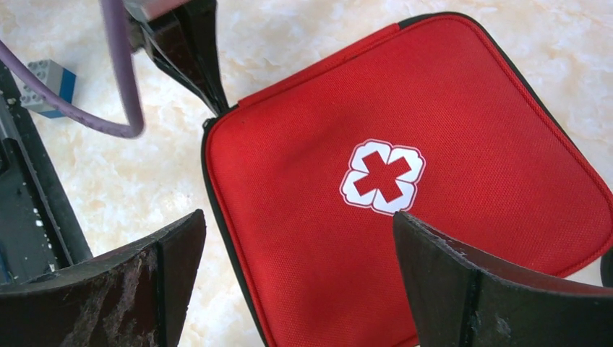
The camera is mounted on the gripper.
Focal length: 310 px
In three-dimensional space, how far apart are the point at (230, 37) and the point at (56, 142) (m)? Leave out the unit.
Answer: 0.274
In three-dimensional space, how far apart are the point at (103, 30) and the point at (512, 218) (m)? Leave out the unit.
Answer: 0.551
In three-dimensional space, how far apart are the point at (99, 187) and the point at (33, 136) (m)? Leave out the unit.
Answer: 0.148
